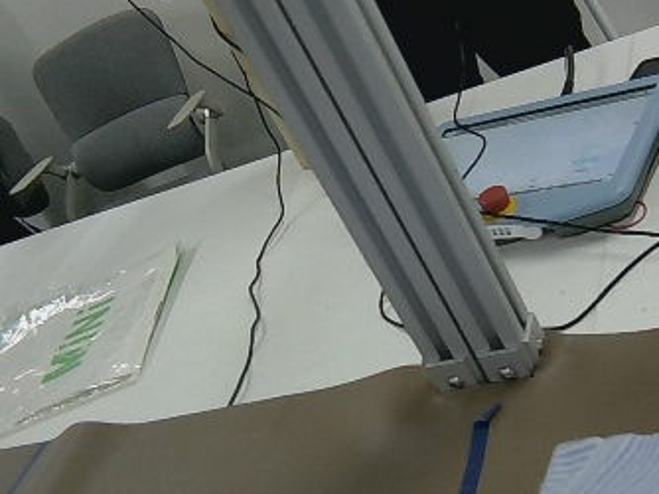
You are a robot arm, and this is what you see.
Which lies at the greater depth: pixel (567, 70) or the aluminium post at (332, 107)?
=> pixel (567, 70)
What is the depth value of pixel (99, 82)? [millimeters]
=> 2611
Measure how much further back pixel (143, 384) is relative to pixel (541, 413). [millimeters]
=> 506
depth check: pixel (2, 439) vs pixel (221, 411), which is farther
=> pixel (2, 439)
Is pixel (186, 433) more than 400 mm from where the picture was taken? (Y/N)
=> Y
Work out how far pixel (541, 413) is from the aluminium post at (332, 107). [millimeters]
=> 198
